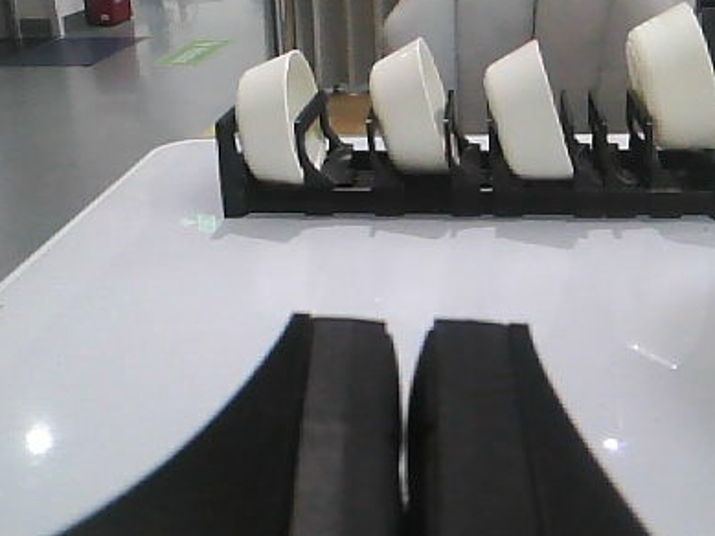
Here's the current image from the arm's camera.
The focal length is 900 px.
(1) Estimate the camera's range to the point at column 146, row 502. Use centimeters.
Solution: 7.9 cm.
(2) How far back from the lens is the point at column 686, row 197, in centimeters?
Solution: 67.5 cm.
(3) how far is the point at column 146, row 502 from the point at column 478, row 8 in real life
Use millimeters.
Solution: 1533 mm.
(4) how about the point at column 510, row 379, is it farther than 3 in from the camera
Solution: Yep.
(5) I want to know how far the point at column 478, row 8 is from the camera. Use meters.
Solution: 1.520 m.
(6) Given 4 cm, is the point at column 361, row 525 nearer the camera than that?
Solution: Nope.
